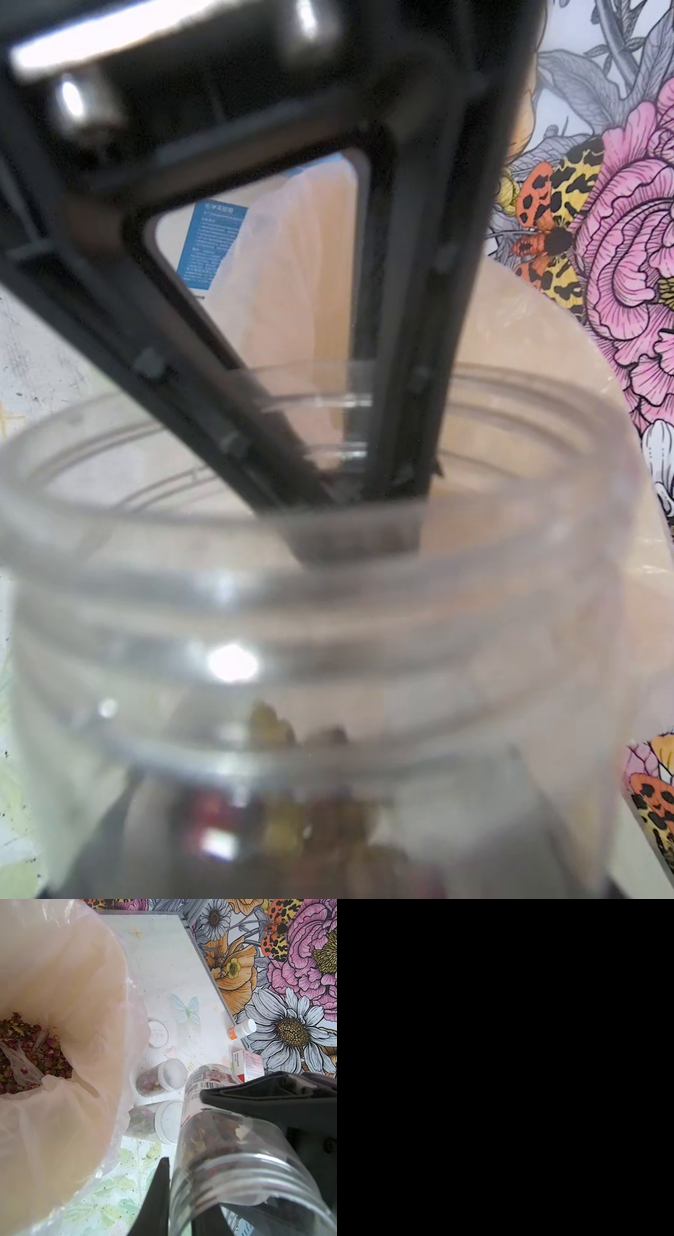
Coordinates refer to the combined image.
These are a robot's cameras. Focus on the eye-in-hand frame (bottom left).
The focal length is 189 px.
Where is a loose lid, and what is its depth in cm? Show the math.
Location: (157, 1034)
Edge pixels: (158, 1021), (158, 1047)
Size in the image = 1047 - 1021 = 26 px
Actual size ~ 6.4 cm
Distance from the camera = focal length * actual size / size in the image = 189 * 6.4 / 26 = 46.5 cm
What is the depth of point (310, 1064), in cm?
63.7
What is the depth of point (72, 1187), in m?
0.105
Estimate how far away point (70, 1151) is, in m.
0.109
